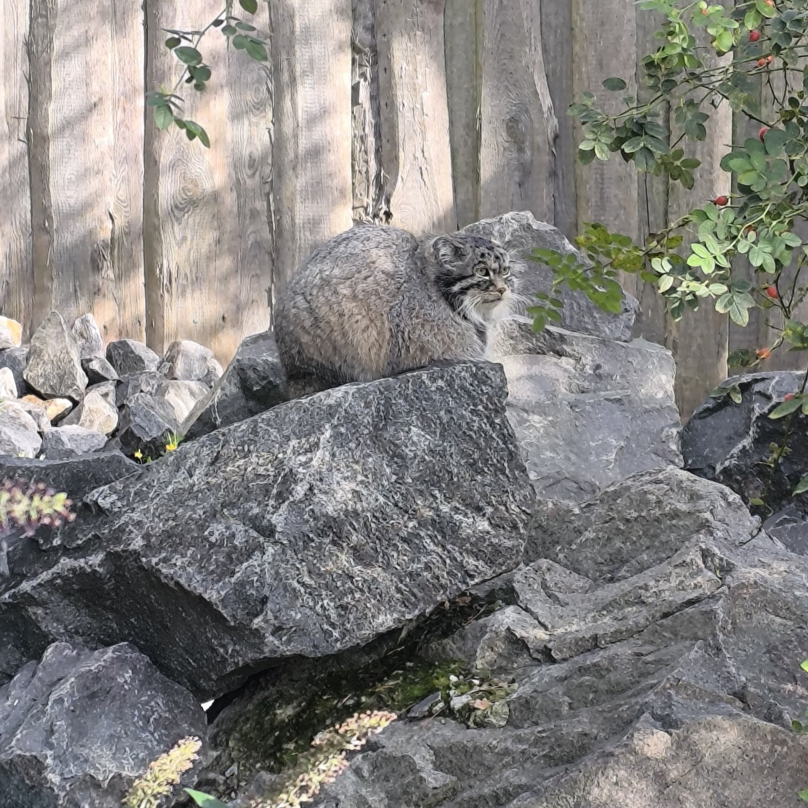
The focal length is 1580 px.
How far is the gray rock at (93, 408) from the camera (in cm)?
623.8
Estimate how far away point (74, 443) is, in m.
5.785
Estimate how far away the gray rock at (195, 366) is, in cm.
655.5
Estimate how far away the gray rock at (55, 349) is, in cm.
639.8
